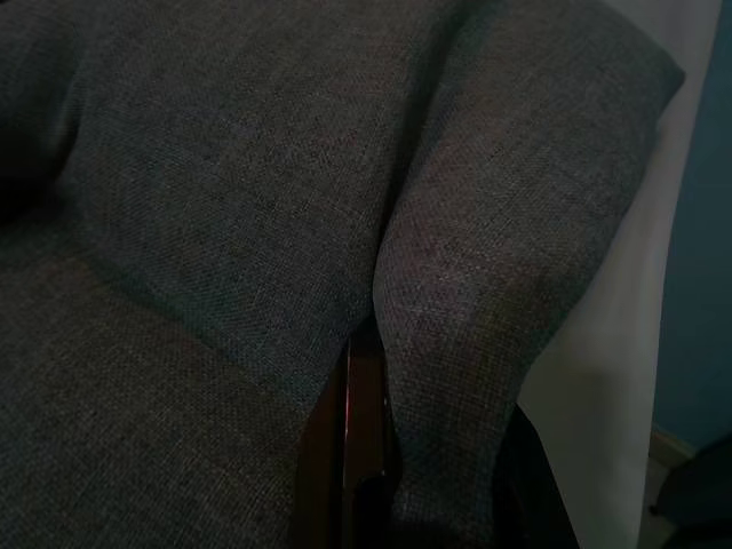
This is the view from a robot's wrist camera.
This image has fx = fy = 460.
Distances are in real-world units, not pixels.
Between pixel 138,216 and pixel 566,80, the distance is 4.1in.
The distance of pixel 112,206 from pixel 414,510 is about 3.8in.
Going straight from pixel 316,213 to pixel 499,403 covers 2.1in.
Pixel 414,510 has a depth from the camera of 2.8in.
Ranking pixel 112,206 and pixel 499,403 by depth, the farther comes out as pixel 112,206.
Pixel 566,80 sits 4.1in from the camera.
